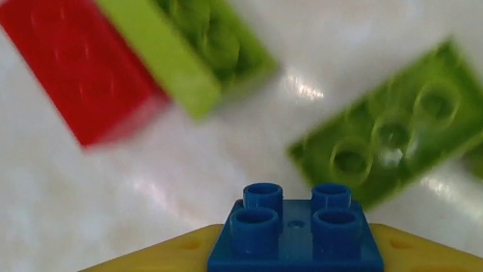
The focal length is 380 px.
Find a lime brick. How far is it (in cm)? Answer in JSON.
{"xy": [198, 47], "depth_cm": 12.3}
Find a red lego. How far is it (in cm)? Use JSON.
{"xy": [103, 92], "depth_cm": 13.2}
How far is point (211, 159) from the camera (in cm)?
14.8
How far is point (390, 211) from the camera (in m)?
0.139
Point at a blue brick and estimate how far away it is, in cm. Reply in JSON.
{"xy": [294, 262], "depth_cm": 6.8}
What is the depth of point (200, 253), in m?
0.074
